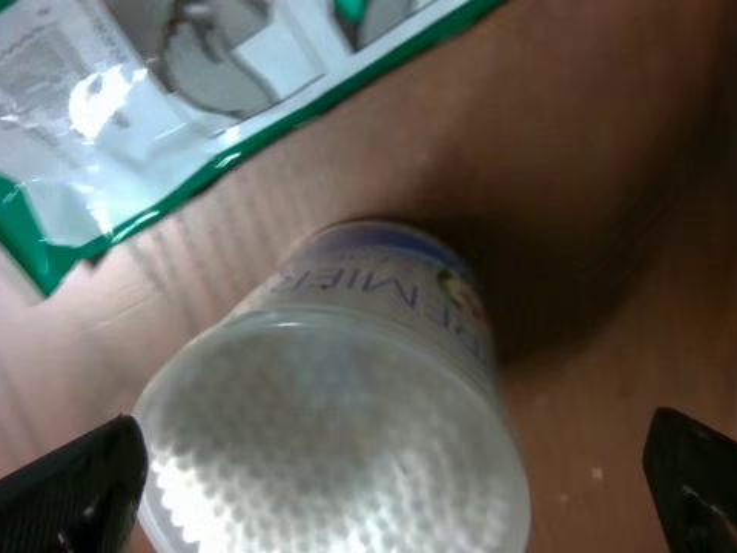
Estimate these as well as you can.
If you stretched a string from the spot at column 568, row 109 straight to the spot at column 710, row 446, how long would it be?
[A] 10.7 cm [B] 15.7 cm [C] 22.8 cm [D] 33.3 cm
[A]
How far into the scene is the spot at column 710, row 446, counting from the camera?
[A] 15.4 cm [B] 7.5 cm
[B]
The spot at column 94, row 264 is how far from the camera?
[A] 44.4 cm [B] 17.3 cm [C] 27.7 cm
[B]
